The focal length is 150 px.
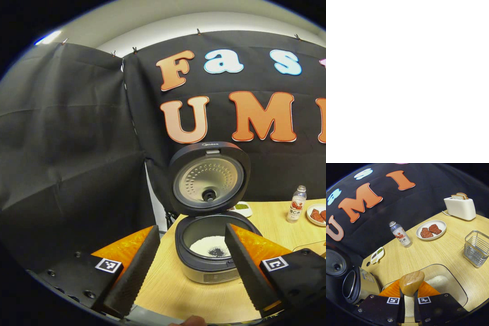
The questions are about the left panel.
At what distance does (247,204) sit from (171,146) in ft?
2.121

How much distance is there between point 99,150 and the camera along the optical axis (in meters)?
0.765

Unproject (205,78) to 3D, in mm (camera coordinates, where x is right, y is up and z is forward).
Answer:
(221, 569, 691)

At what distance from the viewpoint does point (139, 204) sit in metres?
1.121

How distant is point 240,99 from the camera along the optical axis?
608 mm

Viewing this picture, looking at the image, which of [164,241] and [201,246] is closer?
[201,246]

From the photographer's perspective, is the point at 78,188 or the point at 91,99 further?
the point at 91,99

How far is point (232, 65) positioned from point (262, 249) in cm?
90.6

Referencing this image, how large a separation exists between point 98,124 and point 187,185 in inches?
26.32

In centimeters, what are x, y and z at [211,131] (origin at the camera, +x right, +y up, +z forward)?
(26.9, 20.1, 76.4)

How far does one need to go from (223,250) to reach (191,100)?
856 millimetres

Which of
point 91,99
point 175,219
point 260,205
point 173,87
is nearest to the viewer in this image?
point 260,205

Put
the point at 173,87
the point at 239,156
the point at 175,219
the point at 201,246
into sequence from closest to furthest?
the point at 239,156 < the point at 201,246 < the point at 173,87 < the point at 175,219

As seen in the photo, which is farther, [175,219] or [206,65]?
[175,219]

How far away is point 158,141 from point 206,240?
82.0cm

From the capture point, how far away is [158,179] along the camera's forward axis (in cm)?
115.8

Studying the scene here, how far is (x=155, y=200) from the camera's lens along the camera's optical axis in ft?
4.120

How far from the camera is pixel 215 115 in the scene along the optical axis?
2.382 ft

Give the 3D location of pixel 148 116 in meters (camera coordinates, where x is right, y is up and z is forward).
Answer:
(-0.120, 0.387, 1.022)

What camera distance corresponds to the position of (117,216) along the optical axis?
86.9cm

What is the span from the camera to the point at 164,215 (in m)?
1.320

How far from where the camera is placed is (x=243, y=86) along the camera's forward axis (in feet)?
1.886

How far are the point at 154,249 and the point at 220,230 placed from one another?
412 millimetres
